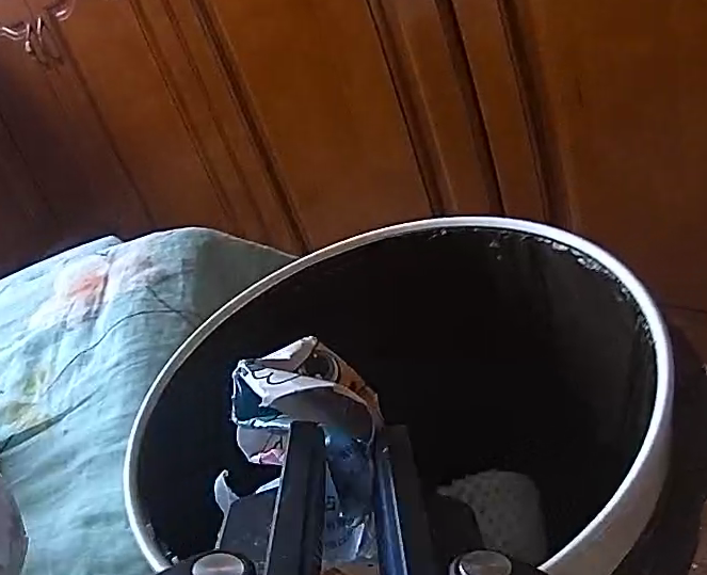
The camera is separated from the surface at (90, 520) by 23.6 centimeters.
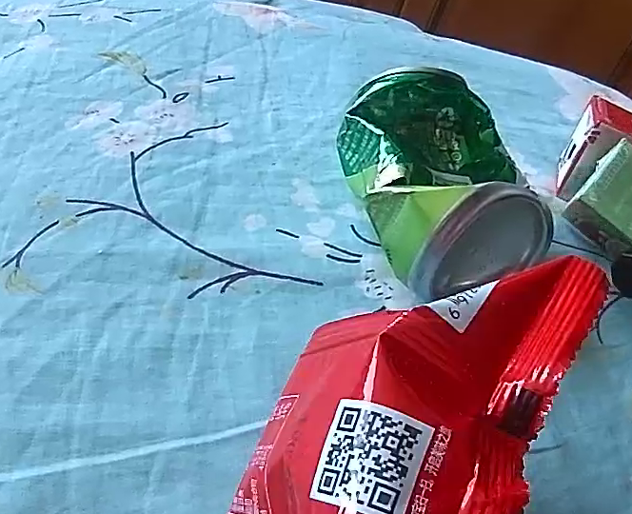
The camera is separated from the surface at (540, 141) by 29.2 centimeters.
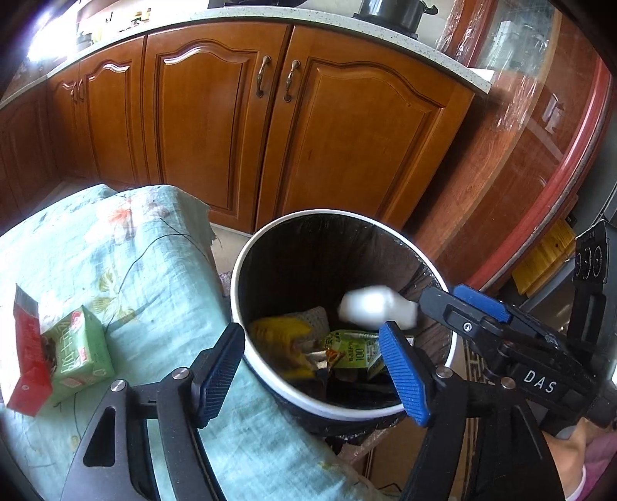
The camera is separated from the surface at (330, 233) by 23.7 centimeters.
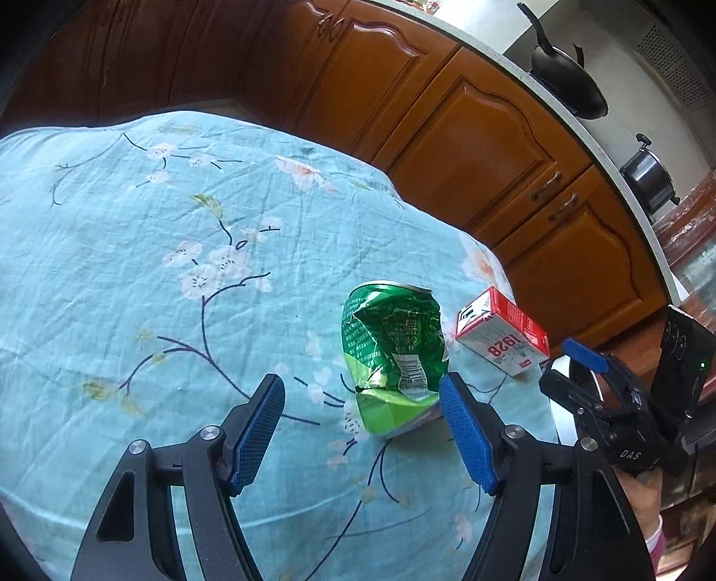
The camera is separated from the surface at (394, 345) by 12.8 centimeters.
